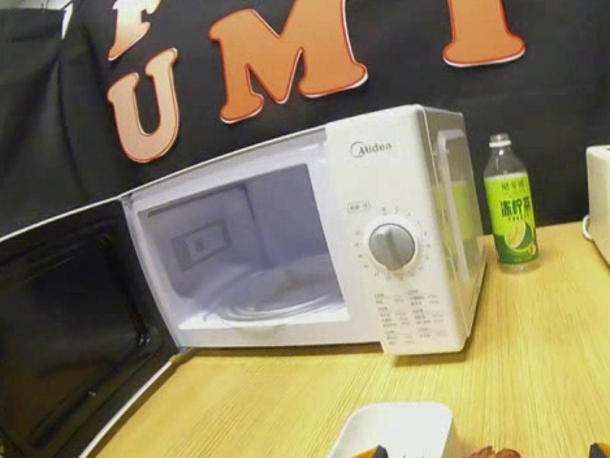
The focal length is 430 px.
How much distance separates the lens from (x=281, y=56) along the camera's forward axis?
86.2cm

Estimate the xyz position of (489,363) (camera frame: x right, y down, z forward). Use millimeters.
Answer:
(163, 142, 333)

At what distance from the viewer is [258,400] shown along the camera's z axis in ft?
1.347

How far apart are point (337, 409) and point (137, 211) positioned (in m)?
0.396

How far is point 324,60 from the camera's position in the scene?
2.710 feet

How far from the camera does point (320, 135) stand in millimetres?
394

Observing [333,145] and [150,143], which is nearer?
[333,145]

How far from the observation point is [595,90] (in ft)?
1.998

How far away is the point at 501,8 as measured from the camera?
64.9cm

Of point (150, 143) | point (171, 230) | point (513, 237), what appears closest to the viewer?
point (513, 237)

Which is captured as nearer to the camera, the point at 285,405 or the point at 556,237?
the point at 285,405

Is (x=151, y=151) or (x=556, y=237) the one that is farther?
(x=151, y=151)

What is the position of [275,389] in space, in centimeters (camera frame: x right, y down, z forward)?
(-4.5, 19.0, 42.2)

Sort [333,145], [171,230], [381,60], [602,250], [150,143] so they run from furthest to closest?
[150,143] → [381,60] → [171,230] → [602,250] → [333,145]

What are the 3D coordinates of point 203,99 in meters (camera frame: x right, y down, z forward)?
(-0.283, -0.354, 0.969)

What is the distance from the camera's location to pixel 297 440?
318 mm

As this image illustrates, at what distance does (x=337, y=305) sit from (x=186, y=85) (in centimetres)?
80.3

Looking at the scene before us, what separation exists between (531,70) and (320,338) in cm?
66.0

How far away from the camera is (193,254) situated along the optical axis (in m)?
0.655

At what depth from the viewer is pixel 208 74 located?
3.101ft

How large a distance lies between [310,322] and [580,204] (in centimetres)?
59.6

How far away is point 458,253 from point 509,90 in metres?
0.500

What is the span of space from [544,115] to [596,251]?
0.339 meters
